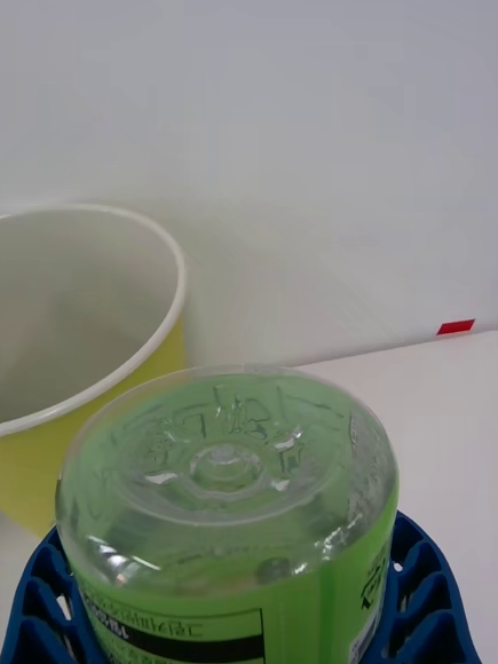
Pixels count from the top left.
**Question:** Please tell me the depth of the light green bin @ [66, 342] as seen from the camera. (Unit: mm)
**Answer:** 414

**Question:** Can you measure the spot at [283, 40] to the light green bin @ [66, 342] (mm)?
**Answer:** 302

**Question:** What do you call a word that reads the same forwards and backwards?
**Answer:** A palindrome

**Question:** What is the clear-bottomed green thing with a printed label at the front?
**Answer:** It looks like a green plastic bottle seen from its base.

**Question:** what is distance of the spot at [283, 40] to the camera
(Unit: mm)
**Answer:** 300

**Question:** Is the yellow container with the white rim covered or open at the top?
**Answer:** It is open at the top, with no lid on it.

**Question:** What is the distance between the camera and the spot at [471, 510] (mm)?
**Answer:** 397

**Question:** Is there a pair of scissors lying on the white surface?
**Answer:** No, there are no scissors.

